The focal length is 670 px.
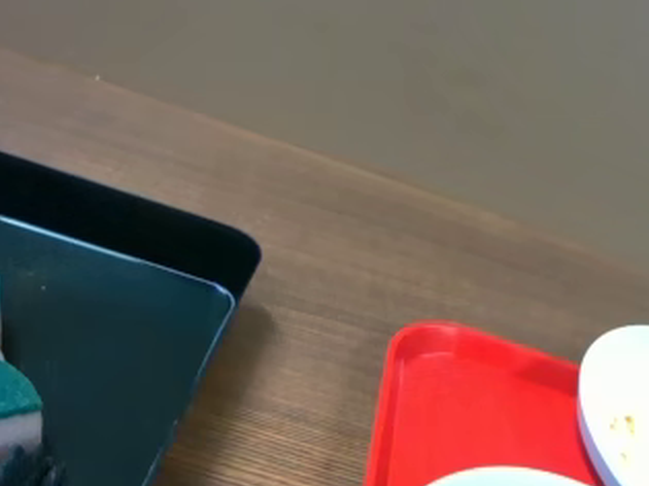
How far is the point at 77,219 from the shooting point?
1.311 feet

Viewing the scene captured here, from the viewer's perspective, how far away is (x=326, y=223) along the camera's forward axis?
50.9 centimetres

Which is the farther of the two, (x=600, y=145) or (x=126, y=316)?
(x=600, y=145)

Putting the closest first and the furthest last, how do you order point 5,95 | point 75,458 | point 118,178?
point 75,458 → point 118,178 → point 5,95

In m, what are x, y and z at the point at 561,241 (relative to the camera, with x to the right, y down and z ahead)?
(0.221, -0.001, 0.602)

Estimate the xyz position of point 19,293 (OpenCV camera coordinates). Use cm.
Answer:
(-15.2, 2.6, 35.6)

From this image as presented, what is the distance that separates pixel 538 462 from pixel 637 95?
343 mm

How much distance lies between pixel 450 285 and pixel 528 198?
0.556 feet

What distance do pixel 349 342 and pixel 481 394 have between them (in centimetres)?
8.3

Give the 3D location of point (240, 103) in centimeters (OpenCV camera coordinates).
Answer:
(-7.2, -12.2, 60.6)

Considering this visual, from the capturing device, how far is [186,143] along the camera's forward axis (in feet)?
1.834

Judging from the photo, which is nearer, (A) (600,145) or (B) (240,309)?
(B) (240,309)

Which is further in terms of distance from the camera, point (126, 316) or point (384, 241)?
point (384, 241)

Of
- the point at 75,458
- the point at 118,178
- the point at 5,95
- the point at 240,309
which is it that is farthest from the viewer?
the point at 5,95

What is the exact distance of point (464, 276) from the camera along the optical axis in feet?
1.640

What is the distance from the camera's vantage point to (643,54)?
52.2 centimetres

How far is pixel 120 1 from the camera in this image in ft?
1.903

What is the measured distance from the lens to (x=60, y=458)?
281 mm

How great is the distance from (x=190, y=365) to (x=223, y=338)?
2.2 cm

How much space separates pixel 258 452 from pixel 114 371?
0.258 feet

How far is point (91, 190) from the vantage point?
15.44 inches

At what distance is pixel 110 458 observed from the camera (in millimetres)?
286

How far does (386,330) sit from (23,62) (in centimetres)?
40.1
